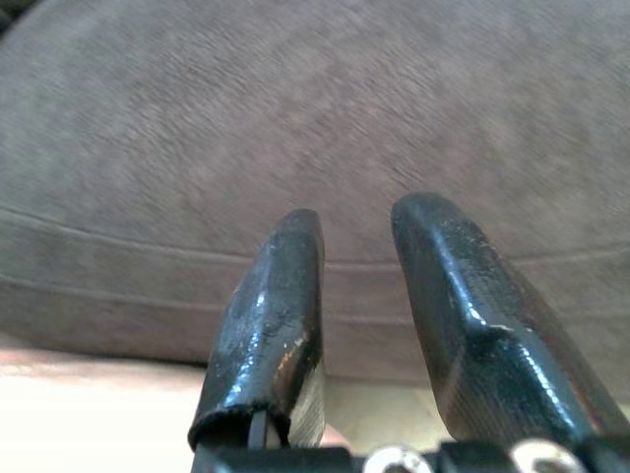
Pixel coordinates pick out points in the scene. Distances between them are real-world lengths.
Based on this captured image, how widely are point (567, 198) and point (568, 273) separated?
0.037 meters

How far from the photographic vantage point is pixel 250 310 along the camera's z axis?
0.060 m

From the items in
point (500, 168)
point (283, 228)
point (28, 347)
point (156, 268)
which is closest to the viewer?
point (283, 228)

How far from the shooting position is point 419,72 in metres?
0.184

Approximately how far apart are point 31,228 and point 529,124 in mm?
243

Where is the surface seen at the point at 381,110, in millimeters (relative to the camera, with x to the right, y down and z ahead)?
(31, -53, 181)

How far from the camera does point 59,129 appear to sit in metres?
0.196

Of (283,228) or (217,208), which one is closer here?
(283,228)

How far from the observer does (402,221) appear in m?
0.091

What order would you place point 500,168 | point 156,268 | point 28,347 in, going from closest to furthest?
point 500,168
point 156,268
point 28,347

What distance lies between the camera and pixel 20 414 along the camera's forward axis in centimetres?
23.6

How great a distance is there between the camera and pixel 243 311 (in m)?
0.061

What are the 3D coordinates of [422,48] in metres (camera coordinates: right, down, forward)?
(0.052, -0.084, 0.188)

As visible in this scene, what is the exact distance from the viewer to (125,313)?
0.736ft

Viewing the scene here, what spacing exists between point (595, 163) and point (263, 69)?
15.7 centimetres

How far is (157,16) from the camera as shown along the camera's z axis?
0.704ft

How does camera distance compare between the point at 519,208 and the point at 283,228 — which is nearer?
the point at 283,228

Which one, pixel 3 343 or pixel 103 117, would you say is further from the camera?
pixel 3 343

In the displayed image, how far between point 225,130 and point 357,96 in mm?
64

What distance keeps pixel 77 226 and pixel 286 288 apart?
6.87 inches

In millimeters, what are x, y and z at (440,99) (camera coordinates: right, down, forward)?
(58, -58, 180)

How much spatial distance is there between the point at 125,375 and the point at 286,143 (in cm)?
18.4

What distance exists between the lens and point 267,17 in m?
0.205
